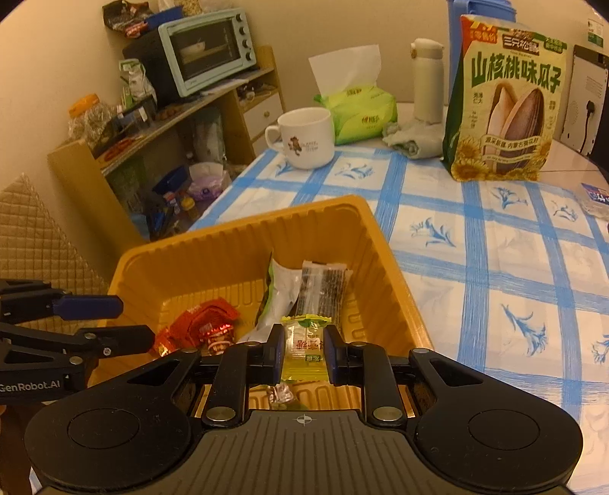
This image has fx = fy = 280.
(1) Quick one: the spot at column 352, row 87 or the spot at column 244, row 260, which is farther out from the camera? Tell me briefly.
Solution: The spot at column 352, row 87 is further away.
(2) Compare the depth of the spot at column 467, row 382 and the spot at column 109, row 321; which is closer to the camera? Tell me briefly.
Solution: The spot at column 467, row 382 is in front.
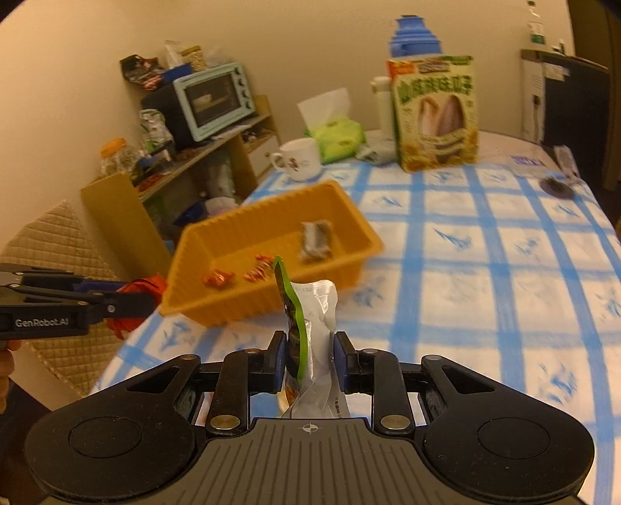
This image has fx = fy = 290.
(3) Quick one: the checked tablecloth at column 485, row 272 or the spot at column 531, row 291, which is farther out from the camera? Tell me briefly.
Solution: The checked tablecloth at column 485, row 272 is further away.
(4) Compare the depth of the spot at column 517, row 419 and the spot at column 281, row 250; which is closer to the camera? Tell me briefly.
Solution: The spot at column 517, row 419 is in front.
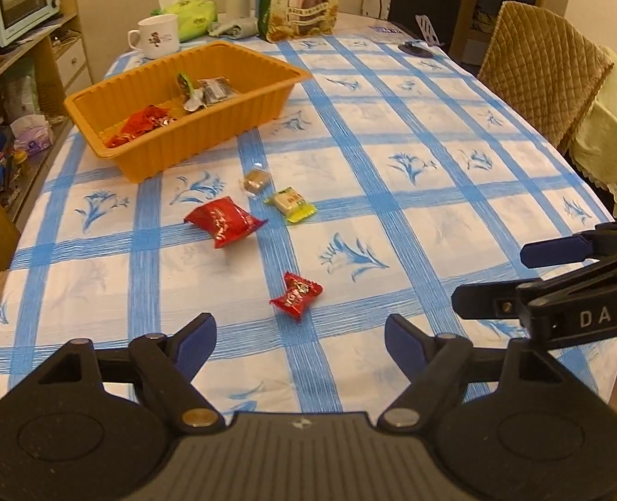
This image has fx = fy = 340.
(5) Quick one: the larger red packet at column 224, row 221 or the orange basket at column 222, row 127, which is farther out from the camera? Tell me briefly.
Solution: The orange basket is further away.
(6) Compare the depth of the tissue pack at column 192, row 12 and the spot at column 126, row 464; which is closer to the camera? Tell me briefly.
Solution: The spot at column 126, row 464 is in front.
